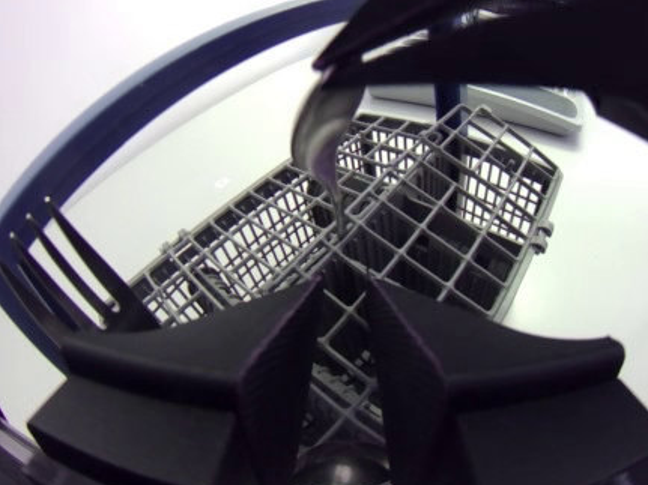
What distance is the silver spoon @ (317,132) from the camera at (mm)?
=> The silver spoon @ (317,132) sits about 78 mm away.
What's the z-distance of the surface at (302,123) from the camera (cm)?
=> Estimated at 7.7 cm.
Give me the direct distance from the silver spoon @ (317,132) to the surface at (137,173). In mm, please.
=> Roughly 529 mm.
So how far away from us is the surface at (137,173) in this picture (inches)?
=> It's 19.7 in away.
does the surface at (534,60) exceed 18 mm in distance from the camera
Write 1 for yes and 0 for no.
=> 1
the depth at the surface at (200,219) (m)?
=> Roughly 0.379 m from the viewpoint.
